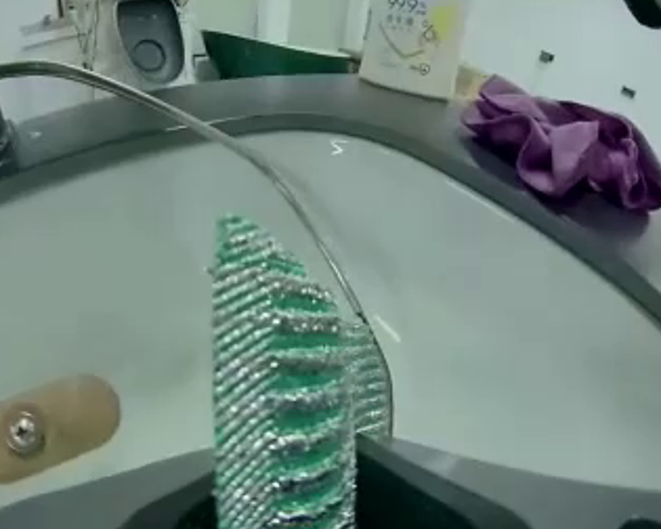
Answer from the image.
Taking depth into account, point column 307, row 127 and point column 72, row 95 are 1.89 meters apart.
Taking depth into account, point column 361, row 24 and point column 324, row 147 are 3.53 meters apart.
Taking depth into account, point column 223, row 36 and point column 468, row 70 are 1.87 meters apart.
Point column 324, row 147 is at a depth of 0.19 meters.
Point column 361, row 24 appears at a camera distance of 2.79 meters.
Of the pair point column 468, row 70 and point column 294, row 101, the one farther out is point column 468, row 70.
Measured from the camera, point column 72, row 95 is 1.26 meters away.
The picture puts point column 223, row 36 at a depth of 1.78 meters.
